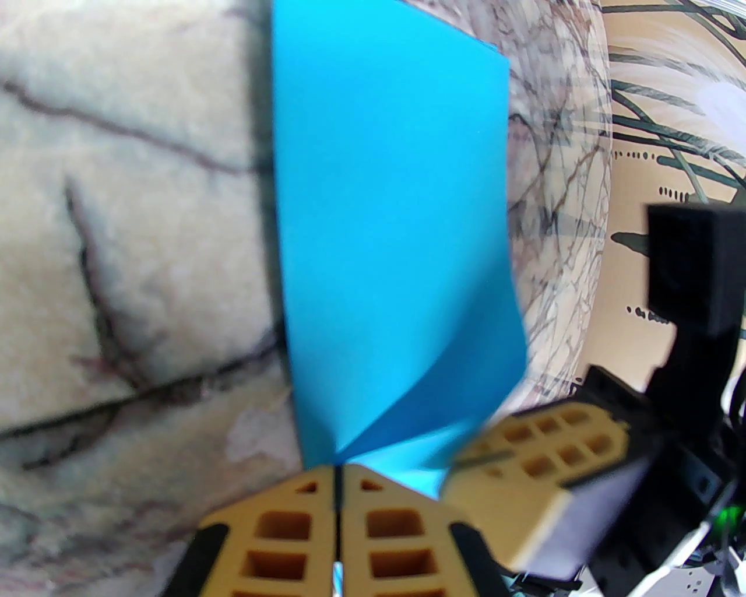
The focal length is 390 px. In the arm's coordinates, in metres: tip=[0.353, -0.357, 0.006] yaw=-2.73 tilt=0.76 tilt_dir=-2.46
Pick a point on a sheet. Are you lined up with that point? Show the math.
Sheet: at (389, 233)
Spot straight below the gripper: (317, 466)
Error right in the picture ≈ 0.015 m
Error up in the picture ≈ 0.058 m
Picture right, in the arm's axes = (cos(yaw), sin(yaw)) = (cos(-2.73), sin(-2.73)) = (-0.916, -0.400)
Picture up, in the arm's axes = (-sin(yaw), cos(yaw)) = (0.400, -0.916)
Move = error right × picture right + error up × picture up = 0.015 × (-0.916, -0.400) + 0.058 × (0.400, -0.916) = (0.009, -0.059) m
New position = tip + move = (0.353, -0.357) + (0.009, -0.059) = (0.362, -0.416) m
Distance to move = √(0.009² + (-0.059)²) = 0.060 m
Lined up (within 0.02 m)? 0.060 ≥ 0.02, so no
